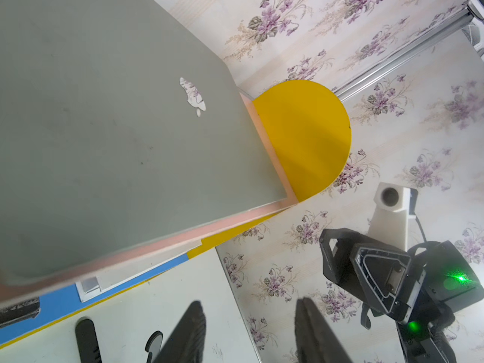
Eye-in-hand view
- the laptop lid near x=85, y=133 fingertip range: 10 cm
